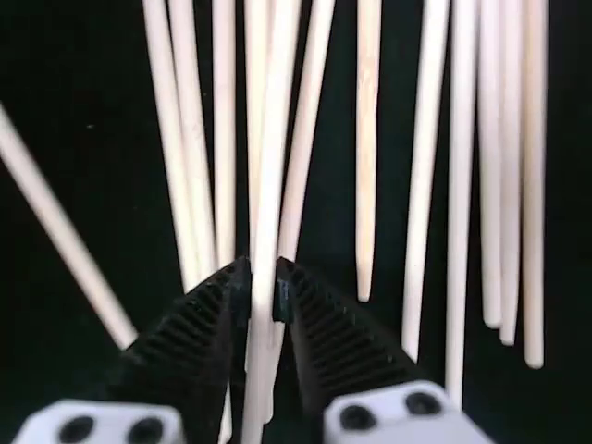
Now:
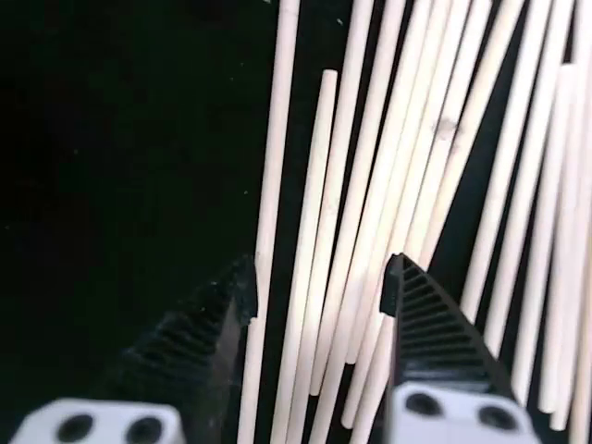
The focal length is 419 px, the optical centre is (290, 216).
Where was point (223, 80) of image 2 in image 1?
out of view
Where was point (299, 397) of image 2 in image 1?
hidden
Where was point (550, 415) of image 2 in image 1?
[499, 329]
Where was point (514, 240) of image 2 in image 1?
[426, 141]
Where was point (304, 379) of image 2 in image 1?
hidden
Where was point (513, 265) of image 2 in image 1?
[429, 170]
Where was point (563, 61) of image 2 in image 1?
out of view
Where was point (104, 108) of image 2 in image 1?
out of view
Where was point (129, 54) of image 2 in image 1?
out of view
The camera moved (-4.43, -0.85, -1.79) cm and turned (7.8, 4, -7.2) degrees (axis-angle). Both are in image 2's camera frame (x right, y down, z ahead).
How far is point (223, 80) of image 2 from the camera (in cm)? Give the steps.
Match in image 1: out of view, so can't triangulate
Depth ≈ 12.8 cm
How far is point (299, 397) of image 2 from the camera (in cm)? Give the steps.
Match in image 1: hidden, so can't triangulate
Depth ≈ 15.0 cm
